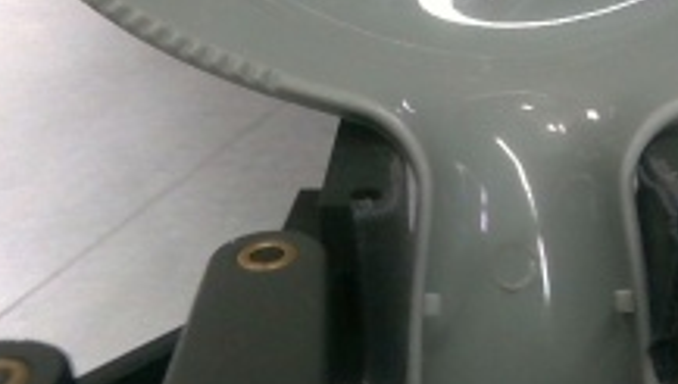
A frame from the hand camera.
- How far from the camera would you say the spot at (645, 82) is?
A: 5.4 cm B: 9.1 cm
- B
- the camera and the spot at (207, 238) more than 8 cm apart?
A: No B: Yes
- B
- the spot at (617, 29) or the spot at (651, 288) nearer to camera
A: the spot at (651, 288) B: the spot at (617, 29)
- A
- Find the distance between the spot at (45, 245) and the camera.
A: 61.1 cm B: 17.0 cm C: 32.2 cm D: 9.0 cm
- B
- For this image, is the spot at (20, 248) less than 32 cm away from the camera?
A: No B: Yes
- B
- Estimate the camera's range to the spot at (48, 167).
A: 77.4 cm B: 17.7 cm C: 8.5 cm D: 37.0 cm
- B
